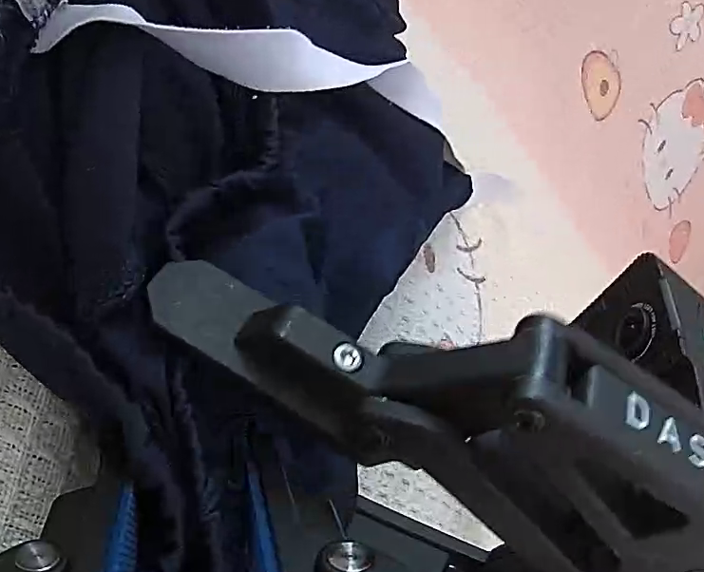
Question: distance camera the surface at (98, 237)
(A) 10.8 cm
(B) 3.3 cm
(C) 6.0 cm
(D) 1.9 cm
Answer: (A)

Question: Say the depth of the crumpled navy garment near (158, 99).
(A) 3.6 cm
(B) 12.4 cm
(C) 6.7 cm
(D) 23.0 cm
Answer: (B)

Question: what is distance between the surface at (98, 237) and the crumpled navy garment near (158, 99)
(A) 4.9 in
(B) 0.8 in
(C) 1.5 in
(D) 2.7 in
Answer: (C)

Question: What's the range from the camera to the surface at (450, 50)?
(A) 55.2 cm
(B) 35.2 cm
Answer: (B)

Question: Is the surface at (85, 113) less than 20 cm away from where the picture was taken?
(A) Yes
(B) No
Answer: (A)

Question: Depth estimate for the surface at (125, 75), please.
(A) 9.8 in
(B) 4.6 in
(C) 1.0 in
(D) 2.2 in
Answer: (B)

